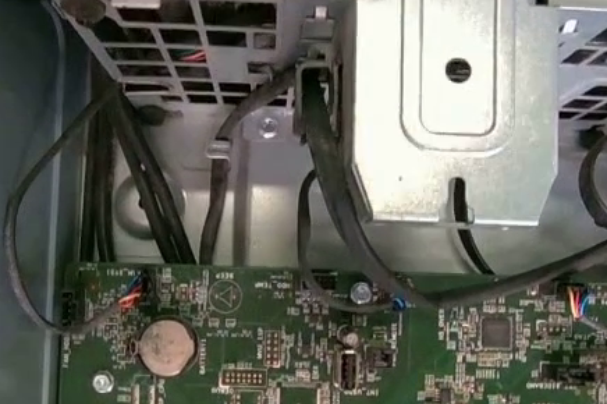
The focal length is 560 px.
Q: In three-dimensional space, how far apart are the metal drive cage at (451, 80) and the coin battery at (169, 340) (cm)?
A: 12.8 cm
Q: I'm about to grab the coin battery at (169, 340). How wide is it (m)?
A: 0.022 m
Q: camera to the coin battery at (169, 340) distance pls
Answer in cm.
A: 19.9 cm
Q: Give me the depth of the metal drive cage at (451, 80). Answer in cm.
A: 12.8 cm
